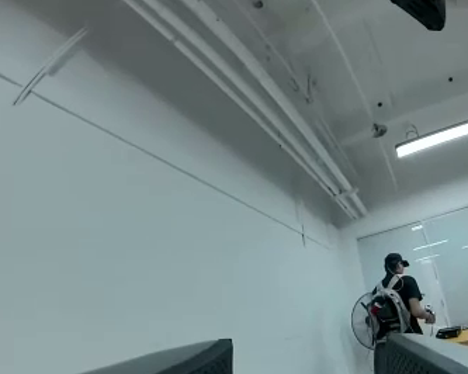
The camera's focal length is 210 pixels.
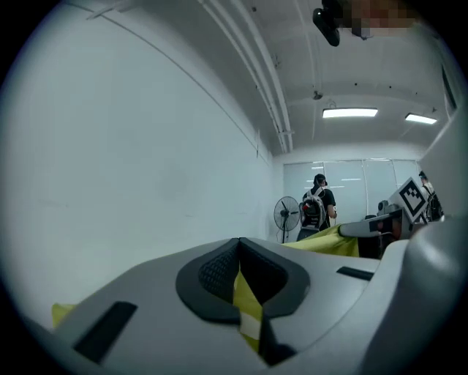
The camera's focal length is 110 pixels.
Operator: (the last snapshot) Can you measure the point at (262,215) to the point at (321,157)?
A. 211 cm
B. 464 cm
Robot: A.
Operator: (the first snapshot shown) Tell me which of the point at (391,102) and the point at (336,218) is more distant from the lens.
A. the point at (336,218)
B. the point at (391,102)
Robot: A.
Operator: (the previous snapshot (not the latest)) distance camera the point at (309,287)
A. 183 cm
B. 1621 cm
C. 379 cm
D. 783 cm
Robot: A.
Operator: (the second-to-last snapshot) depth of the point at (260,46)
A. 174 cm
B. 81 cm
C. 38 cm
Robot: A.
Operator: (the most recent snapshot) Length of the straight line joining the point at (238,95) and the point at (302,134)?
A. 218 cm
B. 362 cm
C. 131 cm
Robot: A.
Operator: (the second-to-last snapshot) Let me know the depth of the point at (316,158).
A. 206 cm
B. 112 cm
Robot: A.
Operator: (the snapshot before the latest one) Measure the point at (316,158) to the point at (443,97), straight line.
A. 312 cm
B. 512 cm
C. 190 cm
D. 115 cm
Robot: C.
